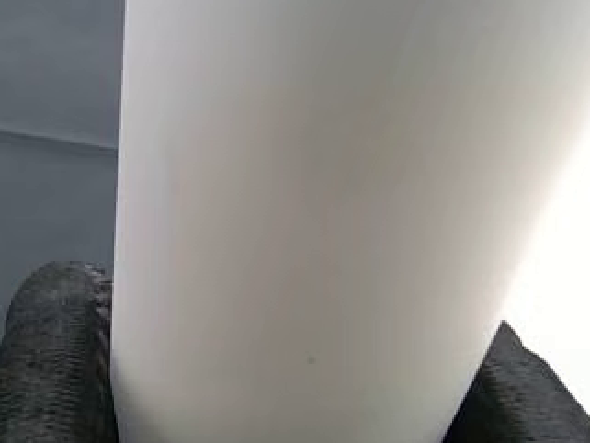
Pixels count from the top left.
distance from the spot at (462, 214) to the spot at (164, 374) (millimeters): 26
the spot at (530, 11) distance from viewpoint (millimeters): 54
camera range to the spot at (129, 278) (millimeters): 60
camera depth of the spot at (164, 374) (millimeters): 59
spatial distance the spot at (530, 11) to the spot at (186, 142) (millimeters): 25
